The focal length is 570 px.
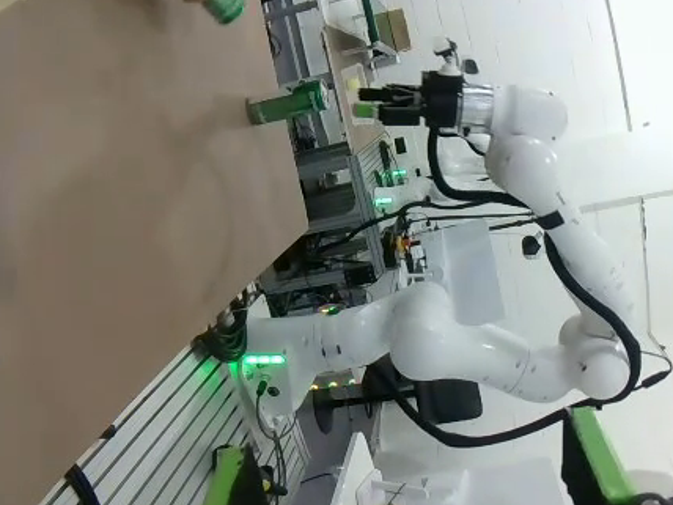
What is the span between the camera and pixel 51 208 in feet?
1.512

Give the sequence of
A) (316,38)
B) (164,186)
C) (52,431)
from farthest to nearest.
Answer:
(316,38)
(164,186)
(52,431)

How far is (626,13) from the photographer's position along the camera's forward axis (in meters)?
3.871

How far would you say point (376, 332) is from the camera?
1000mm

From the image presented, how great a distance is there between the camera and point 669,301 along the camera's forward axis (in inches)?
175.05

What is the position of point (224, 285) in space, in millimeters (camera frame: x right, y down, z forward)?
(-153, 44, 764)

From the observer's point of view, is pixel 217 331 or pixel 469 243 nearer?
pixel 217 331

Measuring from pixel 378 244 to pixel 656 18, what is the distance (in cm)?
309.8

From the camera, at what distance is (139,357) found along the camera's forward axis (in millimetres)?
548

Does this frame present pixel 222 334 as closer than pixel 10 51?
No

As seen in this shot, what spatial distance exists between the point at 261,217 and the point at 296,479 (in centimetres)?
61.7

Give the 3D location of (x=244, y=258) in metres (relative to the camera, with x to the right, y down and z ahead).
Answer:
(-0.137, 0.009, 0.842)

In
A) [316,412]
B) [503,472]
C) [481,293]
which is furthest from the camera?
[316,412]

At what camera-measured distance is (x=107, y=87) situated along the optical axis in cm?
56.5

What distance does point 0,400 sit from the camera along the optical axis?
36.4 cm

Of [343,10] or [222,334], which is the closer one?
[222,334]

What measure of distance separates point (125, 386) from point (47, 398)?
109mm

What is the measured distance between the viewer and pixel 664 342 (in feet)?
14.503

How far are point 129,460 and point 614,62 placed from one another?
4522mm

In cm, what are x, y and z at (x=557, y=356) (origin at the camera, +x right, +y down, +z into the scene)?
(38.8, 18.4, 94.2)

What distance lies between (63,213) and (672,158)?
476.4 cm

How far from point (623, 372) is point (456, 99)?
20.88 inches

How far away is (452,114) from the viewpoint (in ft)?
2.875
